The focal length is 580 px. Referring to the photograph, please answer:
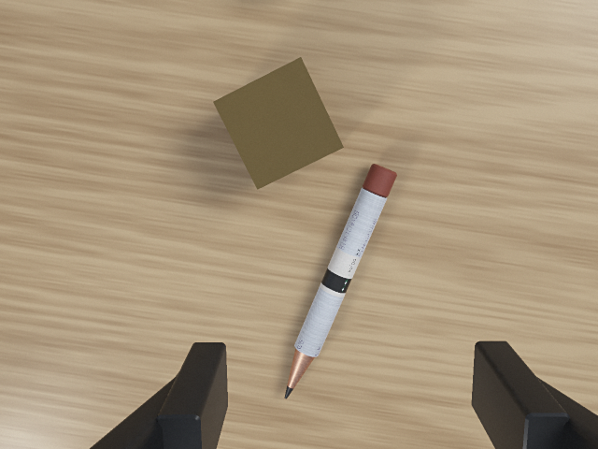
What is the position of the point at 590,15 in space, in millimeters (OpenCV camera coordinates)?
(150, -107, 294)

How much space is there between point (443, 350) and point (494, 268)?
0.055m

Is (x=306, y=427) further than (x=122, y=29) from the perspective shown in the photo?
Yes

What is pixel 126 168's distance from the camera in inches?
12.65

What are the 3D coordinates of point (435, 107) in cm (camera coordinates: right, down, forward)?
(7.3, -6.2, 30.6)

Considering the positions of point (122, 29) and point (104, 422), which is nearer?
point (122, 29)

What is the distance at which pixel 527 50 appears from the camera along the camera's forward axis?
299mm

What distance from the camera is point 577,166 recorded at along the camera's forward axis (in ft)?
1.009

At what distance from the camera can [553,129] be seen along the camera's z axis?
0.305 meters

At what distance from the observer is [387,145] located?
311 millimetres

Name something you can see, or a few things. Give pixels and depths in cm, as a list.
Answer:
- marker (340,270): 31.0 cm
- block (278,123): 26.8 cm

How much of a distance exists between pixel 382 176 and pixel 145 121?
132 mm

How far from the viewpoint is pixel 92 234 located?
329 millimetres

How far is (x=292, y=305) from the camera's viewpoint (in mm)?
330

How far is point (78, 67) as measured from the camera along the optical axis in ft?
1.026

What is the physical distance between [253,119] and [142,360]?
164 millimetres

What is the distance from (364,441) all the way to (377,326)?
7.2 cm
